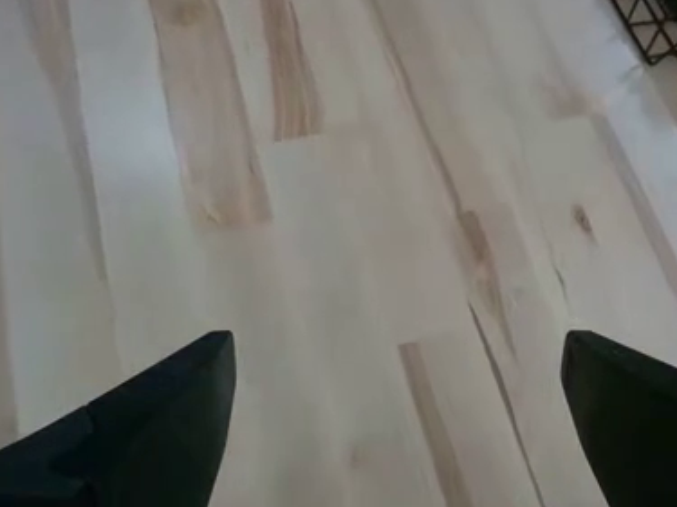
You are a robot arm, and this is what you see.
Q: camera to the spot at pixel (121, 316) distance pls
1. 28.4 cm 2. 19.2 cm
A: 1
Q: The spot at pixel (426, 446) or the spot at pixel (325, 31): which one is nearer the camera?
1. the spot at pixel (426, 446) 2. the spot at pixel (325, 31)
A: 1
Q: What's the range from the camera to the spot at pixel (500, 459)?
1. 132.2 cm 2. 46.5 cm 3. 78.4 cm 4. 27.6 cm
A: 4
